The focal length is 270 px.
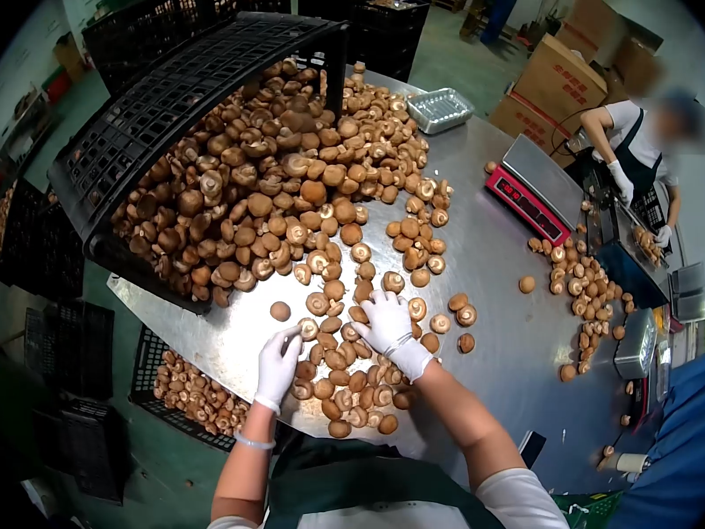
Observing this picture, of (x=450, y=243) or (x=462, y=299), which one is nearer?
(x=462, y=299)

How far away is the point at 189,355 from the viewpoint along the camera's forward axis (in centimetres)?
49.0

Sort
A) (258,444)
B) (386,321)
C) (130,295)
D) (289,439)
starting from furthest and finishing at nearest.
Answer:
(289,439)
(130,295)
(386,321)
(258,444)

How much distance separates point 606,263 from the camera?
659 millimetres

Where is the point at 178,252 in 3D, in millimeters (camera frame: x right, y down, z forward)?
(-347, -26, 463)

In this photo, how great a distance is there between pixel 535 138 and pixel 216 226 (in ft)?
7.653

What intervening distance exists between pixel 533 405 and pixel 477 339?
249 millimetres

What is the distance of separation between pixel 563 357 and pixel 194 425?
1.196 m

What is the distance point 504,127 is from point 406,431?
2.227 metres

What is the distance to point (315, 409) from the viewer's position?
48.4 centimetres

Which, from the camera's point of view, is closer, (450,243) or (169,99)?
(169,99)

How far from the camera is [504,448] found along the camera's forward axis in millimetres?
269

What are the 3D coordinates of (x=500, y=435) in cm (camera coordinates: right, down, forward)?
(20.9, 24.1, 28.9)

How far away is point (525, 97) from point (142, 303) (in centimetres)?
237.0

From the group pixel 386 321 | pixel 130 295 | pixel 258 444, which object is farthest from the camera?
pixel 130 295

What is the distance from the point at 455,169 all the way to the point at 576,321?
60.1 cm

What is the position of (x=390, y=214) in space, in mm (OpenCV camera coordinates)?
(90, -121, 645)

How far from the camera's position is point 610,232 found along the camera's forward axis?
1.947ft

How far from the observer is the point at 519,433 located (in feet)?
1.570

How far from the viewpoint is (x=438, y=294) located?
1.922 feet

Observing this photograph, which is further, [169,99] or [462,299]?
[462,299]

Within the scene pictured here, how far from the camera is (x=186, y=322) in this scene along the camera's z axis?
0.521m

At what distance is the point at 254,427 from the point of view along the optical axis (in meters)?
0.347
